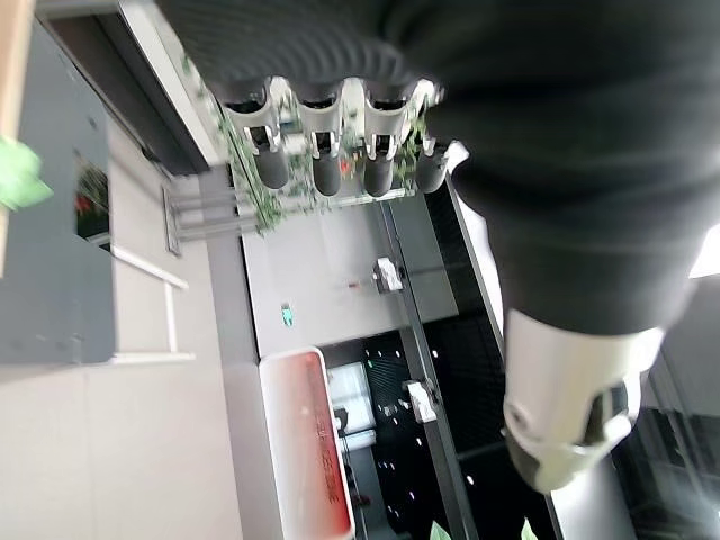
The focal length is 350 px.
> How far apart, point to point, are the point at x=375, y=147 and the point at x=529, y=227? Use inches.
It's about 4.0 in.
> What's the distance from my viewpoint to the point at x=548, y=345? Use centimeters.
Approximately 7.8 cm.
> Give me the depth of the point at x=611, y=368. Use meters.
Looks like 0.074 m.
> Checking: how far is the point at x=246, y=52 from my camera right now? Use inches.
Depth: 2.8 in.
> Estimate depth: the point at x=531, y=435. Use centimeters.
About 9.8 cm.
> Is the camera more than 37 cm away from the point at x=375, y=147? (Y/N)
N
